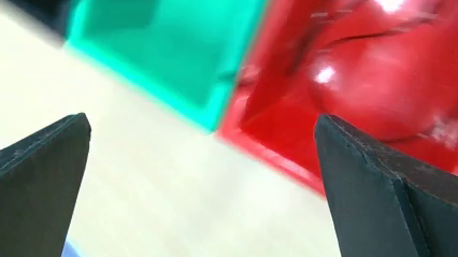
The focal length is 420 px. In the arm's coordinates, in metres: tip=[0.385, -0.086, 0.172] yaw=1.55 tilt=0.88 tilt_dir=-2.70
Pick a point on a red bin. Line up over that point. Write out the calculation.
Red bin: pixel (408, 17)
Spot straight below the gripper: (319, 73)
Gap right in the image ≈ 0.053 m
Gap up in the image ≈ 0.036 m
Image right, in the arm's axes = (cos(yaw), sin(yaw)) = (cos(1.55), sin(1.55)) = (0.021, 1.000)
Image up, in the arm's axes = (-sin(yaw), cos(yaw)) = (-1.000, 0.021)
Move = gap right × image right + gap up × image up = 0.053 × (0.021, 1.000) + 0.036 × (-1.000, 0.021) = (-0.035, 0.054) m
Target = tip + move = (0.385, -0.086) + (-0.035, 0.054) = (0.350, -0.032) m
Distance to move = √((-0.035)² + 0.054²) = 0.064 m
Lined up before the move (within 0.02 m)? 0.064 ≥ 0.02, so no
